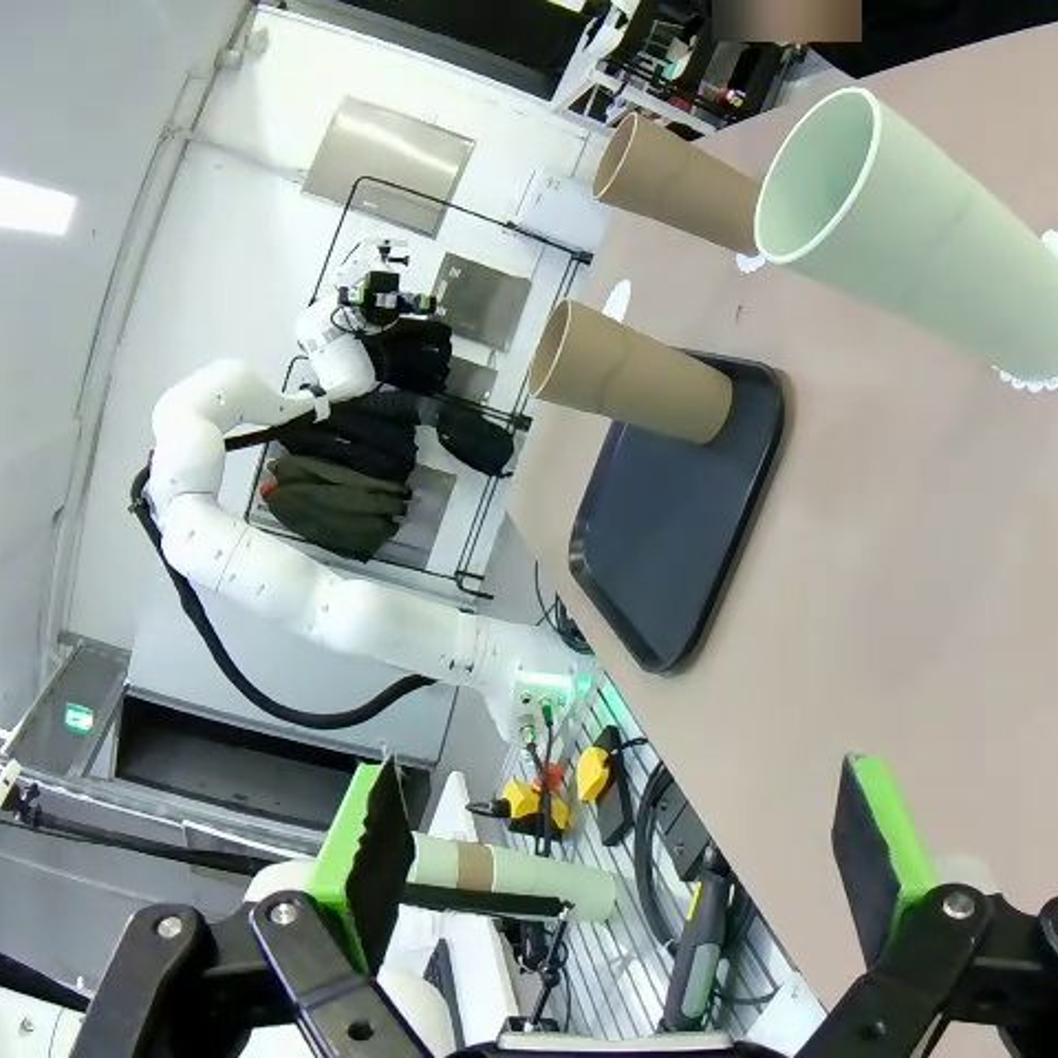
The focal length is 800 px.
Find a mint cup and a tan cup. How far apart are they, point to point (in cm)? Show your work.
Mint cup: at (869, 210), depth: about 27.5 cm
Tan cup: at (594, 364), depth: about 60.3 cm
Difference in the image plane: about 10.8 cm
Depth difference = 60.3 - 27.5 = 32.8 cm
Straight-line distance = sqrt(difference in the image plane^2 + depth difference^2) = sqrt(10.8^2 + 32.8^2) = 34.5 cm
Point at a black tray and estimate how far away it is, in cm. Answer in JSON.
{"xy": [668, 508], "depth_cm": 71.8}
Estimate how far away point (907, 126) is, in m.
0.27
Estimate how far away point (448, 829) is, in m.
1.38
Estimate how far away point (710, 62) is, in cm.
268.8
